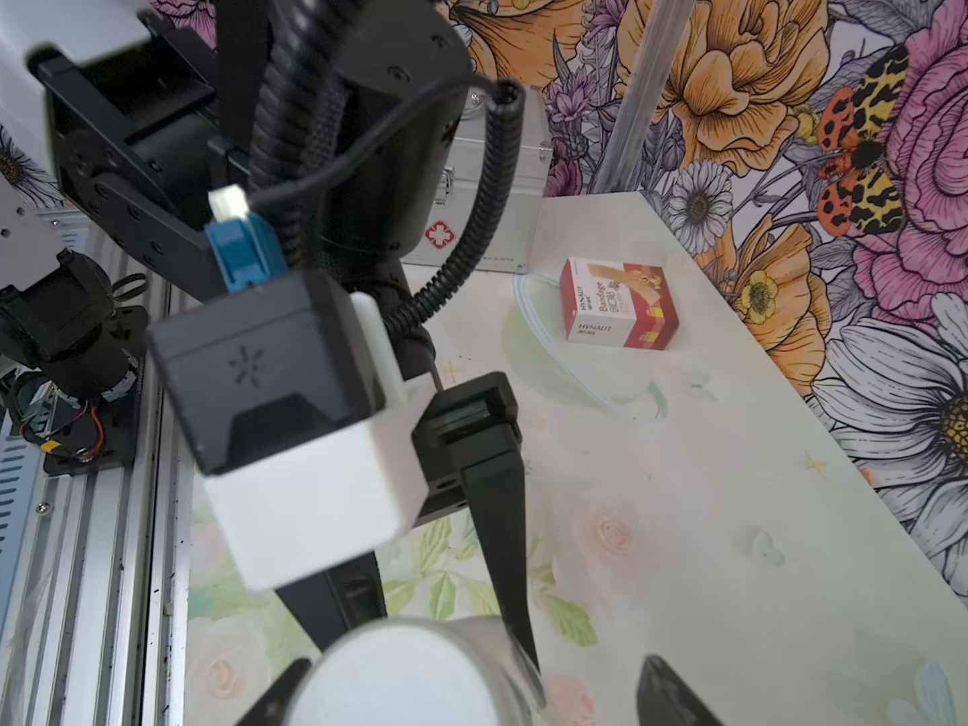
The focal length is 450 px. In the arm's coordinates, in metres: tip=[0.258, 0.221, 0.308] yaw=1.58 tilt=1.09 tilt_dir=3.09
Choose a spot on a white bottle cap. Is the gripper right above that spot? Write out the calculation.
White bottle cap: at (395, 717)
Spot straight below the gripper: (479, 676)
Gap right in the image ≈ -0.015 m
Gap up in the image ≈ -0.009 m
Image right, in the arm's axes = (cos(yaw), sin(yaw)) = (cos(1.58), sin(1.58)) = (-0.009, 1.000)
Image up, in the arm's axes = (-sin(yaw), cos(yaw)) = (-1.000, -0.009)
Move = gap right × image right + gap up × image up = -0.015 × (-0.009, 1.000) + (-0.009) × (-1.000, -0.009) = (0.009, -0.015) m
Goal = tip + move = (0.258, 0.221) + (0.009, -0.015) = (0.267, 0.206) m
Length of the move = √(0.009² + (-0.015)²) = 0.017 m
Lined up (within 0.02 m)? 0.017 < 0.02, so yes
